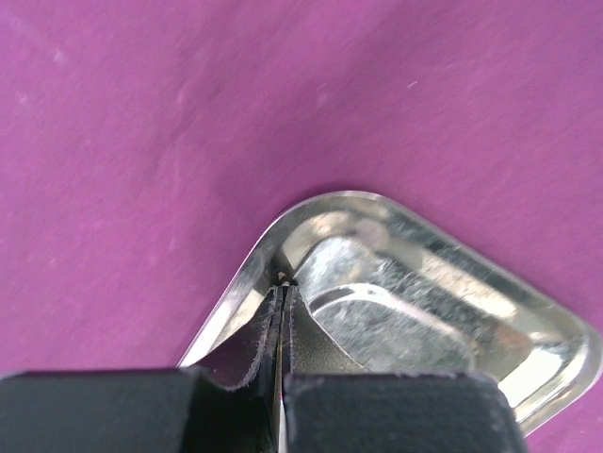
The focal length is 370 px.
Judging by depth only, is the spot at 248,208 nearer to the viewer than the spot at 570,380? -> Yes
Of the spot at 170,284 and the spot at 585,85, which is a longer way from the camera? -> spot at 170,284
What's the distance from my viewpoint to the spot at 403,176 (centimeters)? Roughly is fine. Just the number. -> 13
